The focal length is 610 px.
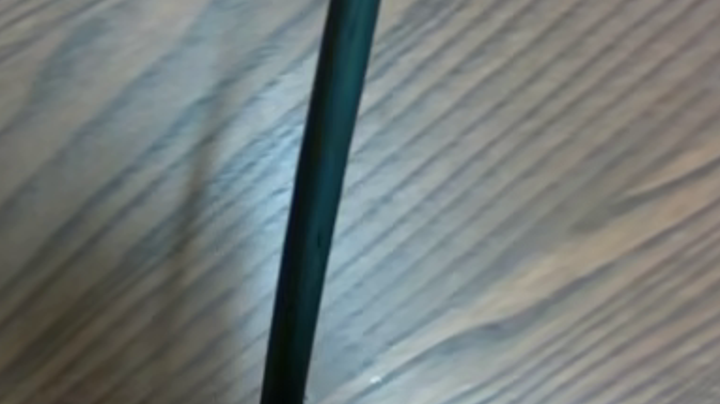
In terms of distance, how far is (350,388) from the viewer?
16.6cm

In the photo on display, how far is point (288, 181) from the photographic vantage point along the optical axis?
166mm

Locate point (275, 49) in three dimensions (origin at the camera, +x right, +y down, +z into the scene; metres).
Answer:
(-0.024, -0.042, 0.168)

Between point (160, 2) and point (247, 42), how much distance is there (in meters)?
0.025

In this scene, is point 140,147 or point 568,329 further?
point 568,329

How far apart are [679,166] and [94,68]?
0.170m

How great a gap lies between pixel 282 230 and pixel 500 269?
0.063 m

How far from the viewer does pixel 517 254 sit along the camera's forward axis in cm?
18.1

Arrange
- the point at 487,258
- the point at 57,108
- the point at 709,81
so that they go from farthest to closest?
the point at 709,81
the point at 487,258
the point at 57,108

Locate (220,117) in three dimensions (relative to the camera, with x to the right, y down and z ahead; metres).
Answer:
(-0.038, -0.023, 0.163)

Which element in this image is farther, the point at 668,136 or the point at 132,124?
the point at 668,136

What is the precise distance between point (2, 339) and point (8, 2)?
0.290 ft

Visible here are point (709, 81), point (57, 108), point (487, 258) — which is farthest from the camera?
point (709, 81)

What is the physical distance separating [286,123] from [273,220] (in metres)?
0.027

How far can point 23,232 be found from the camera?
148 millimetres

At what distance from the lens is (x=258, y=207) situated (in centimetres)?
16.3

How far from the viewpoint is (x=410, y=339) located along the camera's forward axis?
171mm

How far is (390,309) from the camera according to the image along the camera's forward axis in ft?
0.558

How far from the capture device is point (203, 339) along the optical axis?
0.515ft

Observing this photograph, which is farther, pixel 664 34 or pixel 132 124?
pixel 664 34

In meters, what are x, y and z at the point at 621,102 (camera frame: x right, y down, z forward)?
(0.075, -0.029, 0.193)

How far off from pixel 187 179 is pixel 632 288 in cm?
13.2

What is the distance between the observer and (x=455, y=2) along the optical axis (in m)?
0.183
